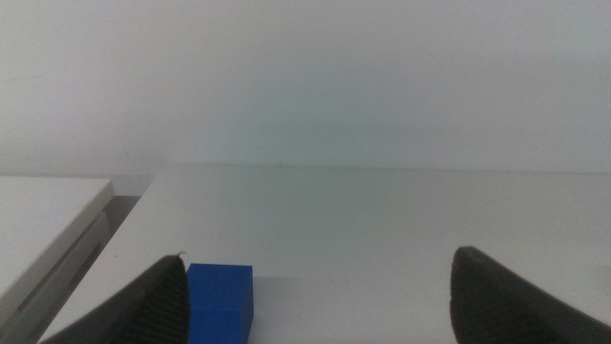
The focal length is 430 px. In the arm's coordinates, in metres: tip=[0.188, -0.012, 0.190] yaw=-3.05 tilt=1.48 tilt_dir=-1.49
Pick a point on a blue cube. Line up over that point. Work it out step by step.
Blue cube: at (220, 282)
Where the gripper would land: below the picture
Offset right in the picture ≈ -0.059 m
Offset up in the picture ≈ 0.163 m
Picture right, in the arm's axes = (cos(yaw), sin(yaw)) = (cos(-3.05), sin(-3.05)) = (-0.996, -0.091)
Picture up, in the arm's axes = (-sin(yaw), cos(yaw)) = (0.091, -0.996)
Move = offset right × picture right + offset up × picture up = -0.059 × (-0.996, -0.091) + 0.163 × (0.091, -0.996) = (0.074, -0.157) m
Target = tip + move = (0.188, -0.012) + (0.074, -0.157) = (0.262, -0.169) m
Length of the move = √(0.074² + (-0.157)²) = 0.174 m
Lined up before moving (within 0.02 m)? 0.174 ≥ 0.02, so no
